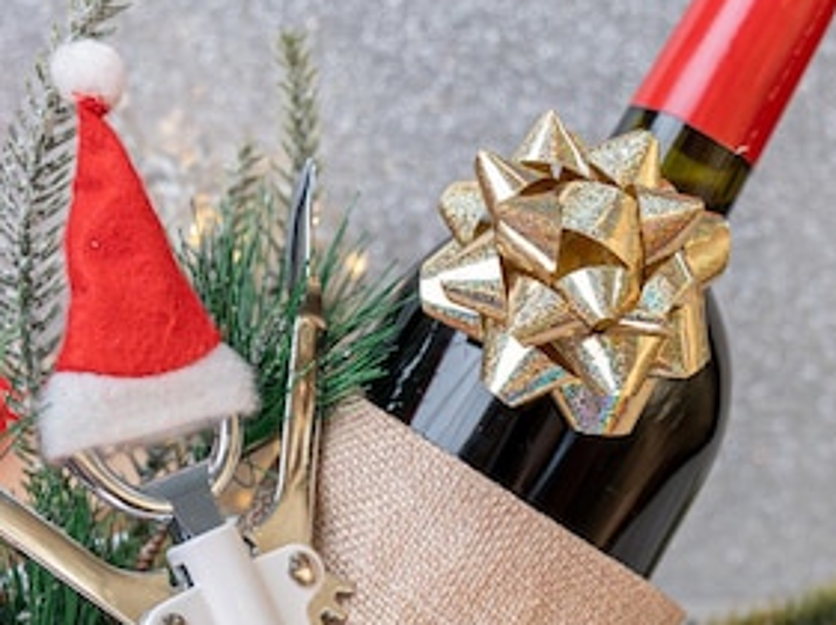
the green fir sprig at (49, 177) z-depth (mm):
727
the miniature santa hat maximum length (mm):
85
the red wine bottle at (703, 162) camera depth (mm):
704
